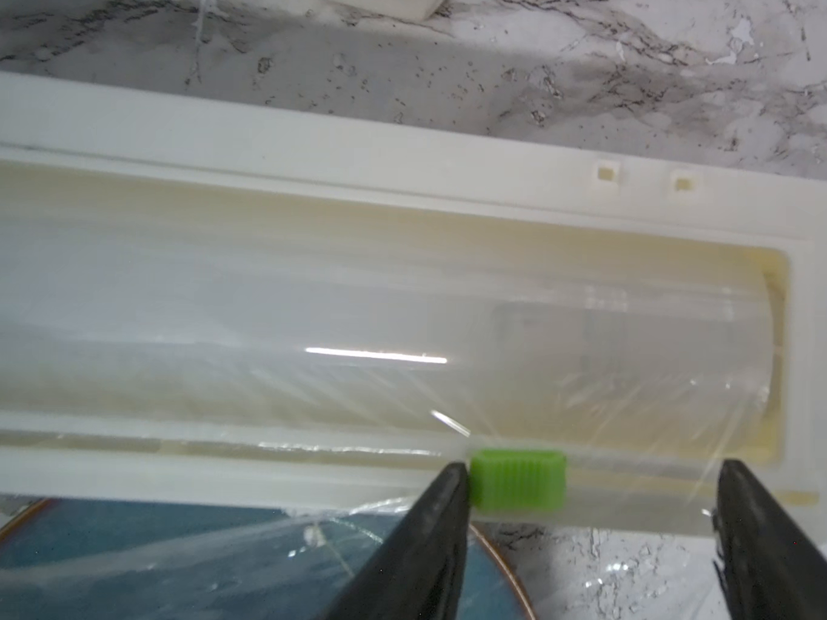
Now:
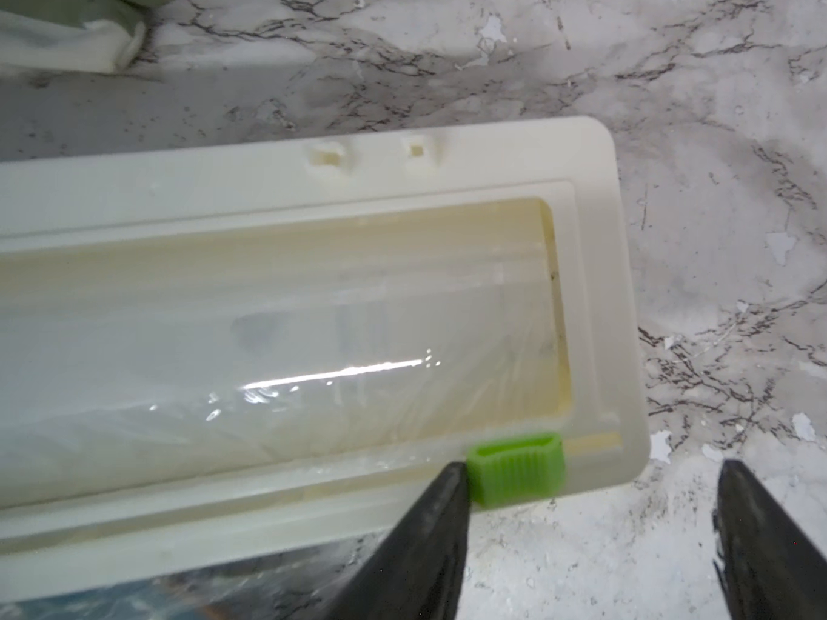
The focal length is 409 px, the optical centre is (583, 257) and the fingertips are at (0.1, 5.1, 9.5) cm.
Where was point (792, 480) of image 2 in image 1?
out of view
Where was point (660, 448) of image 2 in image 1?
out of view
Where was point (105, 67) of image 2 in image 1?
[418, 16]
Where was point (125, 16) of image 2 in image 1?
out of view
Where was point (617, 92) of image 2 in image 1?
out of view
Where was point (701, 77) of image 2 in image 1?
out of view
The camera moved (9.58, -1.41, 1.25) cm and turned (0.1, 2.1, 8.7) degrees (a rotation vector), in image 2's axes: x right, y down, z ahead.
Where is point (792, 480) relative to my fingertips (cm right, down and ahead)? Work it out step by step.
In image 1: out of view, so can't triangulate
Depth by eye ≈ 18.7 cm
Right of the camera ≈ 9.6 cm
Down from the camera ≈ 9.6 cm
Offset = (right, down, depth) − fingertips = (9.6, 9.6, 18.7) − (0.1, 5.1, 9.5) = (9.5, 4.5, 9.2) cm
Between the fingers? no
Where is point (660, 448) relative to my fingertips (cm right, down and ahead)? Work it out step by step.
In image 1: out of view, so can't triangulate
Depth by eye ≈ 18.1 cm
Right of the camera ≈ 3.4 cm
Down from the camera ≈ 7.9 cm
Offset = (right, down, depth) − fingertips = (3.4, 7.9, 18.1) − (0.1, 5.1, 9.5) = (3.3, 2.8, 8.6) cm
Between the fingers? no
